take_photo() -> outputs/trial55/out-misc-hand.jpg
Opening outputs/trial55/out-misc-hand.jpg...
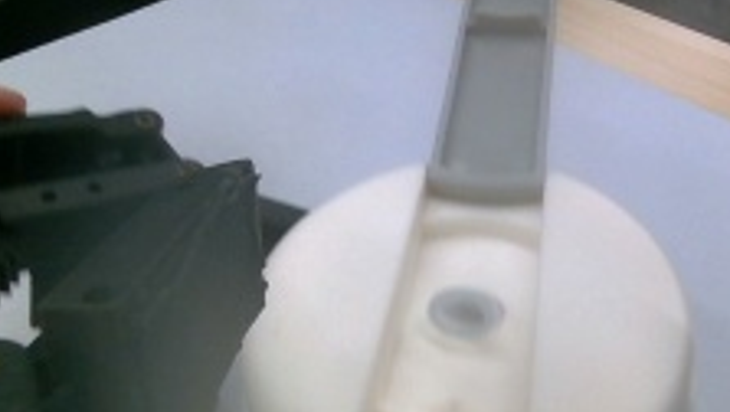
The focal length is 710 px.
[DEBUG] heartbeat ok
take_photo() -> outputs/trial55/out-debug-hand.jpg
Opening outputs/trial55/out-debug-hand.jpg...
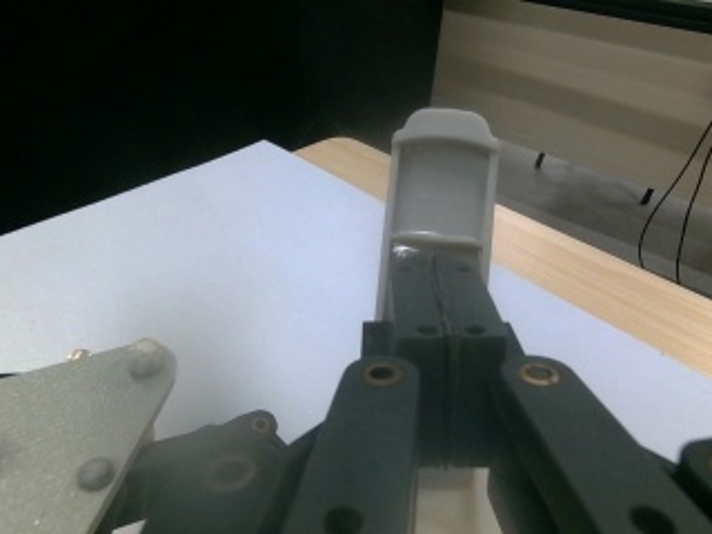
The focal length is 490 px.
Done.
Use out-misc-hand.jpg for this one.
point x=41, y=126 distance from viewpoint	177 mm
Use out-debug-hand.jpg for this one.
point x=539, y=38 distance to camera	1231 mm
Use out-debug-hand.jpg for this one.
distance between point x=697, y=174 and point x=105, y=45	1278 mm
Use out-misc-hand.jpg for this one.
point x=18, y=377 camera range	64 mm
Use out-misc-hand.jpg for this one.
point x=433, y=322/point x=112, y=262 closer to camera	Point x=112, y=262
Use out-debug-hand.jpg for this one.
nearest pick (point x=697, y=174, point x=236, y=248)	Point x=236, y=248
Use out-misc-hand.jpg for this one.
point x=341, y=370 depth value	119 mm
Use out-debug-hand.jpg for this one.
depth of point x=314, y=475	52 mm
